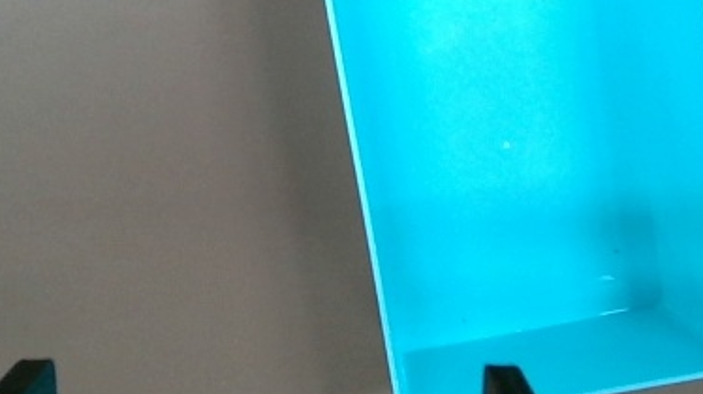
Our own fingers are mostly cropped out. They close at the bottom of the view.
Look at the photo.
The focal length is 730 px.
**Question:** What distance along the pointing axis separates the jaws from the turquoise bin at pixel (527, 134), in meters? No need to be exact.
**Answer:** That'd be 0.40m.

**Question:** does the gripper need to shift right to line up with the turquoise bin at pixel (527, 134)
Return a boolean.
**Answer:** true

